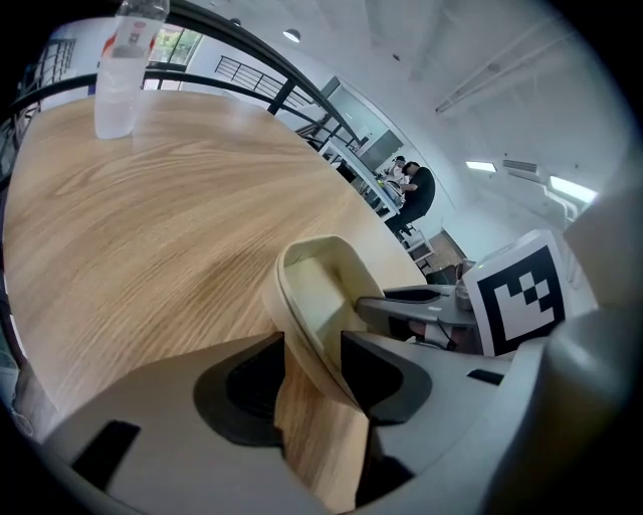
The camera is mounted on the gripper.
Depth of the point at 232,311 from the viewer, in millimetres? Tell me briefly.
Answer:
The distance from the camera to the point at 232,311 is 108 mm.
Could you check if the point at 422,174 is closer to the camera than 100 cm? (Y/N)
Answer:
N
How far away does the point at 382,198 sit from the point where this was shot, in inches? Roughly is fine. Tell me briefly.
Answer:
The point at 382,198 has a depth from the camera of 62 in.
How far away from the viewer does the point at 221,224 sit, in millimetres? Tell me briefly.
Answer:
Along the camera's viewing axis, the point at 221,224 is 137 mm out.
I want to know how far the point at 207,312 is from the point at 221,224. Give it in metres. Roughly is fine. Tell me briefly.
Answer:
The estimated distance from the point at 221,224 to the point at 207,312 is 0.09 m.
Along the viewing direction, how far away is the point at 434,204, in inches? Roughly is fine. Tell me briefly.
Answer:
The point at 434,204 sits 154 in from the camera.
